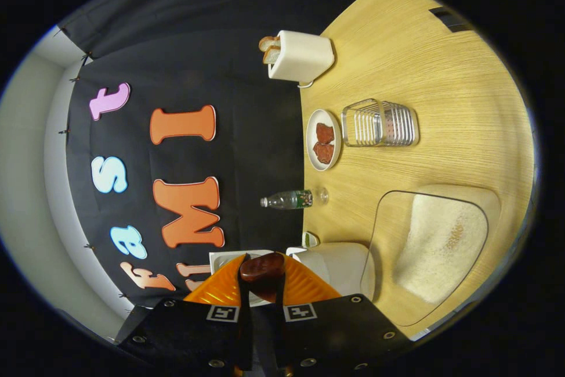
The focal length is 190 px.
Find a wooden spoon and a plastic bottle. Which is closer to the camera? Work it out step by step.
Wooden spoon: pixel (262, 266), depth: about 9.4 cm
Plastic bottle: pixel (286, 199), depth: about 57.0 cm
Comparison: 9.4 < 57.0
Closer: wooden spoon
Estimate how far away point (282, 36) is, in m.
0.35
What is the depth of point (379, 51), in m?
0.25
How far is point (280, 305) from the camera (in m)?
0.06
